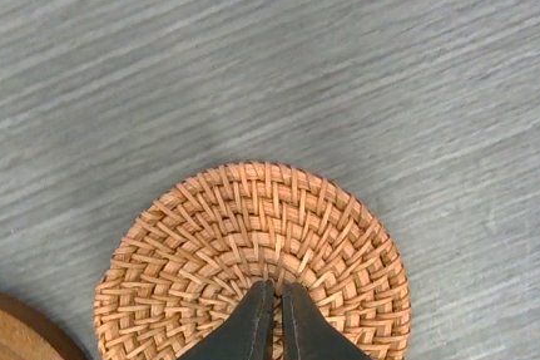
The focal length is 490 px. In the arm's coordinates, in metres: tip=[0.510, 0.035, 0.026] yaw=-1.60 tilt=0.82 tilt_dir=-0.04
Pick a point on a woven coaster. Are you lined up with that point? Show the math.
Woven coaster: at (238, 225)
Going straight down, the gripper lands at: (276, 290)
Error right in the picture ~ -0.012 m
Error up in the picture ~ 0.021 m
Picture right, in the arm's axes = (cos(yaw), sin(yaw)) = (cos(-1.60), sin(-1.60)) = (-0.029, -1.000)
Picture up, in the arm's axes = (-sin(yaw), cos(yaw)) = (1.000, -0.029)
Move = error right * picture right + error up * picture up = -0.012 * (-0.029, -1.000) + 0.021 * (1.000, -0.029) = (0.021, 0.011) m
Target = tip + move = (0.510, 0.035) + (0.021, 0.011) = (0.531, 0.046) m
Length of the move = sqrt(0.021**2 + 0.011**2) = 0.024 m
Lined up (within 0.02 m)? 0.024 >= 0.02, so no
